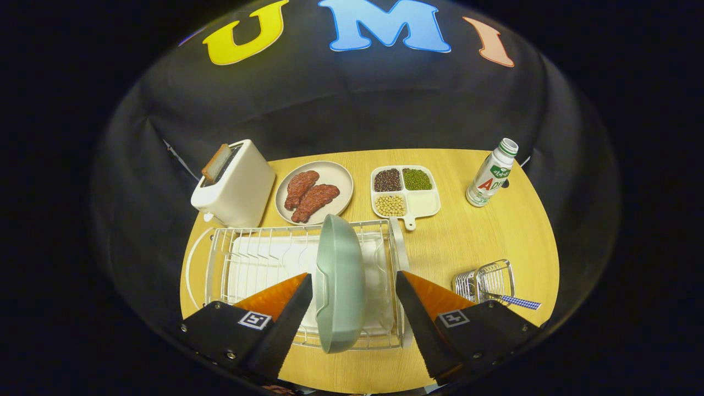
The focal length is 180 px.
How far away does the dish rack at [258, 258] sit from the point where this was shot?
33.0 cm
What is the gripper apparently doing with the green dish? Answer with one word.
Racking
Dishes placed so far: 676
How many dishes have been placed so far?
676 dishes
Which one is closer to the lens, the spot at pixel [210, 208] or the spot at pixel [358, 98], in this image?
the spot at pixel [210, 208]
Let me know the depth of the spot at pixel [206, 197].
26.1 cm
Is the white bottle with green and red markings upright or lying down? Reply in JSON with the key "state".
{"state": "upright"}
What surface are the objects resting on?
A light wooden table
